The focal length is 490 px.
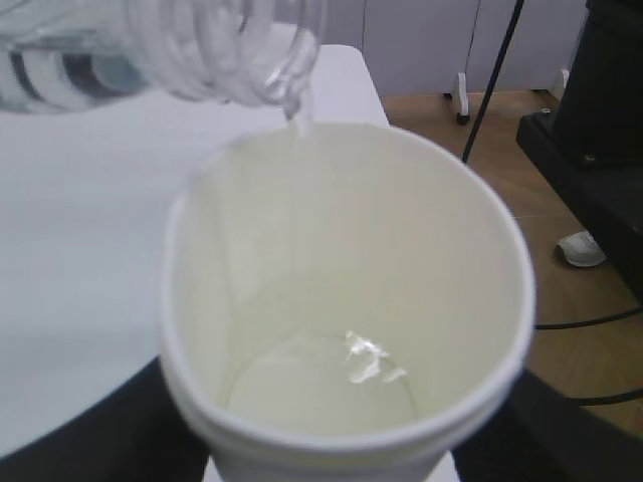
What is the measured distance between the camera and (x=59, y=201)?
1.246 ft

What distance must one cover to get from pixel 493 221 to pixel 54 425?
24.4 centimetres

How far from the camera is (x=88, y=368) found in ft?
0.886

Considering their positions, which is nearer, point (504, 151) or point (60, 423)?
point (60, 423)

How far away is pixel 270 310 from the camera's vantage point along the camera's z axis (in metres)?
0.137

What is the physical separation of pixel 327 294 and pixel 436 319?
0.111 ft

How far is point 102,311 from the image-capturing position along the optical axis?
29.9 centimetres

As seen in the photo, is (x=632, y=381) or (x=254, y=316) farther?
(x=632, y=381)

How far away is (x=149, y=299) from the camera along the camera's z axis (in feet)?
1.007

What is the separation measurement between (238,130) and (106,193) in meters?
0.134

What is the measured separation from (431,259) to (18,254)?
0.319 m

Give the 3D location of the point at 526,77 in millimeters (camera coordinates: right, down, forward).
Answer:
(890, -638, 2160)

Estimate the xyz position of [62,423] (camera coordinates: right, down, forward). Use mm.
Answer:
(-128, 98, 246)

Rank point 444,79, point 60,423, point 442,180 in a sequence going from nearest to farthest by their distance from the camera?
1. point 442,180
2. point 60,423
3. point 444,79

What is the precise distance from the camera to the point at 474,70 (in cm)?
205.6

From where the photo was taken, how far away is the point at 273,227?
0.121m

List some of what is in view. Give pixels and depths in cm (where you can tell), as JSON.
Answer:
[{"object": "thin stream", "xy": [298, 114]}, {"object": "cup", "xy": [342, 250], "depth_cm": 13.0}, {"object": "wooden floor", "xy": [564, 301], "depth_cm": 135.5}, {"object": "bottle", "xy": [191, 49]}, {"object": "black stand", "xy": [604, 130], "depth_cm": 35.0}, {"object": "shallow pool", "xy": [331, 388], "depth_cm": 13.8}]

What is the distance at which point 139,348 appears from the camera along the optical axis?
0.917 ft
